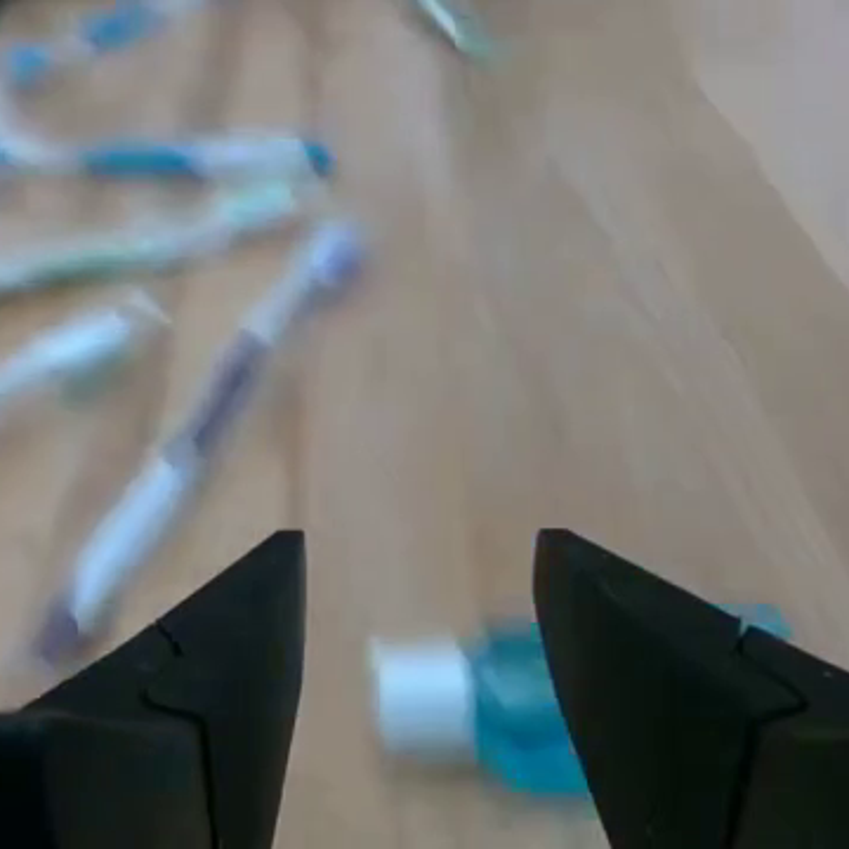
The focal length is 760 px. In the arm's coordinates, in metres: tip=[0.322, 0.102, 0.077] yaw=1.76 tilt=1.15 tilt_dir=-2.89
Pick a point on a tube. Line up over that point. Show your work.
Tube: at (496, 694)
Going straight down, the gripper lands at: (437, 747)
Error right in the image ≈ 0.014 m
Error up in the image ≈ 0.009 m
Image right, in the arm's axes = (cos(yaw), sin(yaw)) = (cos(1.76), sin(1.76)) = (-0.188, 0.982)
Image up, in the arm's axes = (-sin(yaw), cos(yaw)) = (-0.982, -0.188)
Move = error right · image right + error up · image up = 0.014 · (-0.188, 0.982) + 0.009 · (-0.982, -0.188) = (-0.011, 0.012) m
New position = tip + move = (0.322, 0.102) + (-0.011, 0.012) = (0.311, 0.114) m
Distance to move = √((-0.011)² + 0.012²) = 0.016 m
Lined up before the move (within 0.02 m)? 0.016 < 0.02, so yes
